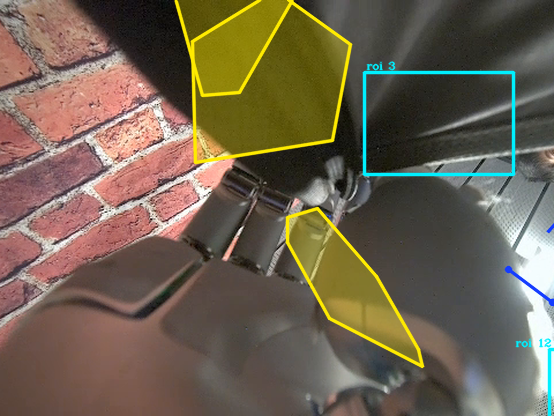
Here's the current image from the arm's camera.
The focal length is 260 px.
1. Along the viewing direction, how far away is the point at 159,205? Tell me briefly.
Looks like 52.6cm.
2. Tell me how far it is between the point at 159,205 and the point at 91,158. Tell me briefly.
approx 13.1cm
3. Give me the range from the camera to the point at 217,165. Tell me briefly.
Estimated at 55.3cm.
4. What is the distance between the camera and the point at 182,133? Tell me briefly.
It's roughly 48.5cm from the lens.
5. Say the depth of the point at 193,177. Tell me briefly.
That's 53.6cm.
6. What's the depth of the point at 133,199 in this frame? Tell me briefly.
Approximately 49.3cm.
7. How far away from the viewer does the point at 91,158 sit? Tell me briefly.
Maybe 42.3cm.
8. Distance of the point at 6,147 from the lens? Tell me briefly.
About 36.2cm.
